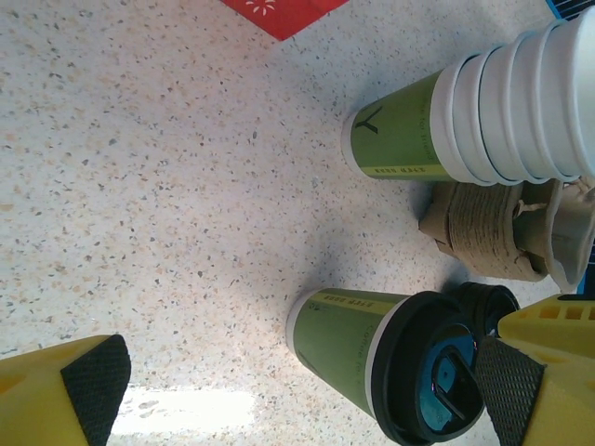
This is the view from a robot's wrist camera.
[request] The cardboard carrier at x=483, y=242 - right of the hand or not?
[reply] yes
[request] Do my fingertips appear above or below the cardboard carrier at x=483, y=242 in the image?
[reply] below
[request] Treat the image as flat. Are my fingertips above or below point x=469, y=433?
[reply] above
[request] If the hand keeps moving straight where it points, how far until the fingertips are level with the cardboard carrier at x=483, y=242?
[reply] 20.1 cm
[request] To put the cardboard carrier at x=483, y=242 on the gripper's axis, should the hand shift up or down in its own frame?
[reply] down
